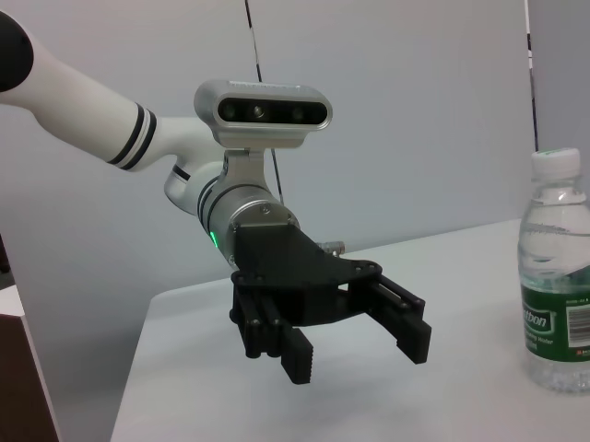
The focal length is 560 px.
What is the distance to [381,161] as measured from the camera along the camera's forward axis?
33.27 inches

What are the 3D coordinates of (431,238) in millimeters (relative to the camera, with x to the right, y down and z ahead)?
(200, 25, 855)

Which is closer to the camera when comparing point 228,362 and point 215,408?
point 215,408

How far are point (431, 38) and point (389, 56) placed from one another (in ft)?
0.22

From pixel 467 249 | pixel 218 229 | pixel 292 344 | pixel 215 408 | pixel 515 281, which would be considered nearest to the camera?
pixel 292 344

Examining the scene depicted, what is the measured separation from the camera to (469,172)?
867 mm

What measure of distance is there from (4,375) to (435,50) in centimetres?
143.7

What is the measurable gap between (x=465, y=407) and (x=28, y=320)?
65.8cm

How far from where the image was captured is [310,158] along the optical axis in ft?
2.72

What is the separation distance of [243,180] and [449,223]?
1.767ft

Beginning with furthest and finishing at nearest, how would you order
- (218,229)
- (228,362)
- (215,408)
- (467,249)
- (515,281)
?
(467,249)
(515,281)
(228,362)
(215,408)
(218,229)

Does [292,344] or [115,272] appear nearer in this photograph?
[292,344]

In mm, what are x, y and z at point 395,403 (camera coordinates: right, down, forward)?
(74, 141, 437)

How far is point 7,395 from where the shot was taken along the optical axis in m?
1.61

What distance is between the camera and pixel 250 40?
780 mm

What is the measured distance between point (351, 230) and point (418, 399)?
1.454ft

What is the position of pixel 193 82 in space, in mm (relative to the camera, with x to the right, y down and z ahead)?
(-151, -196, 783)

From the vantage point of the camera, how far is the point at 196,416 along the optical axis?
0.46 meters

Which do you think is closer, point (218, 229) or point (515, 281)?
point (218, 229)

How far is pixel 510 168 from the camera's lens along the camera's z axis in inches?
34.39

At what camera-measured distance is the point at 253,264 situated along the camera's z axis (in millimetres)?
339

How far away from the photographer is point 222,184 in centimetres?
41.9

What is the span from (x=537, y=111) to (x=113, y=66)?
618mm
